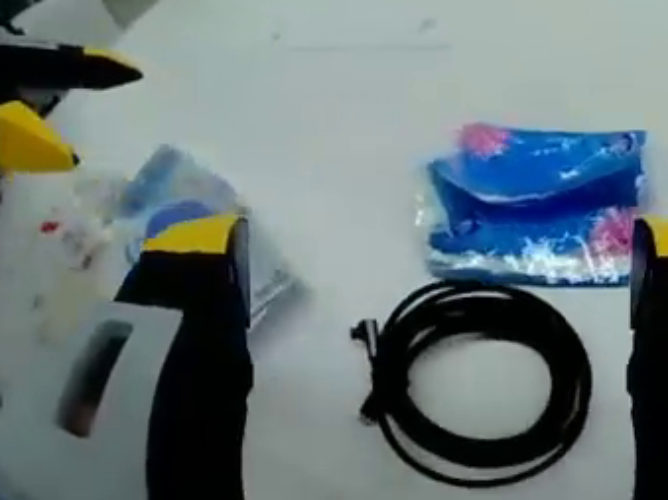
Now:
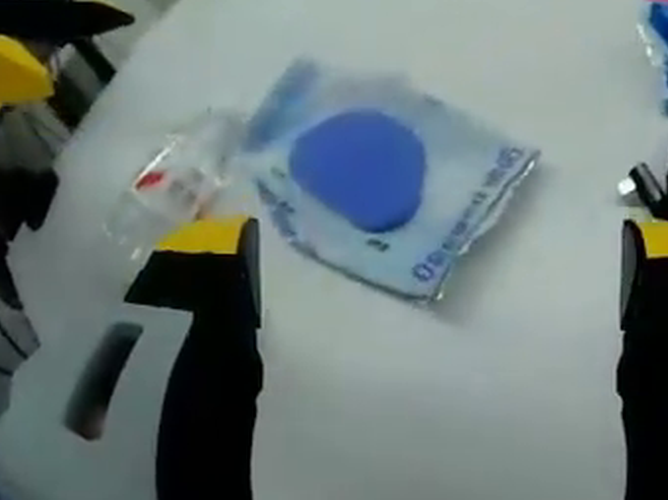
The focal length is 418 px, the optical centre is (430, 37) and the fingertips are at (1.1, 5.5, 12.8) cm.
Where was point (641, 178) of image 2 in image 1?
[366, 333]
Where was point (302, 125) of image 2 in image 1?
[159, 204]
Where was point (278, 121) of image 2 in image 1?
[144, 196]
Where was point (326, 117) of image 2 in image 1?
[175, 201]
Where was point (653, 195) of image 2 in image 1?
[371, 349]
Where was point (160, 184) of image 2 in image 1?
[56, 232]
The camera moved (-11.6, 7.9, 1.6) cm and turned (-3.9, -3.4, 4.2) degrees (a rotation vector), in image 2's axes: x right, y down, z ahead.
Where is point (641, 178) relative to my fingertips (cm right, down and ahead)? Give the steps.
Same point in image 1: (366, 333)
Lens distortion: too large to triangulate
Depth by eye: about 17.8 cm
Right of the camera: about 10.3 cm
Down from the camera: about 6.9 cm
Offset = (right, down, depth) - fingertips = (10.3, 6.9, 17.8) - (1.1, 5.5, 12.8) = (9.2, 1.4, 5.0) cm
Is that point where the fingertips would close? no
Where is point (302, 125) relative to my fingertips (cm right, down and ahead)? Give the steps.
Same point in image 1: (159, 204)
Lens distortion: too large to triangulate
Depth by eye: about 30.0 cm
Right of the camera: about -9.7 cm
Down from the camera: about 6.6 cm
Offset = (right, down, depth) - fingertips = (-9.7, 6.6, 30.0) - (1.1, 5.5, 12.8) = (-10.8, 1.1, 17.2) cm
Is that point where the fingertips would close? no
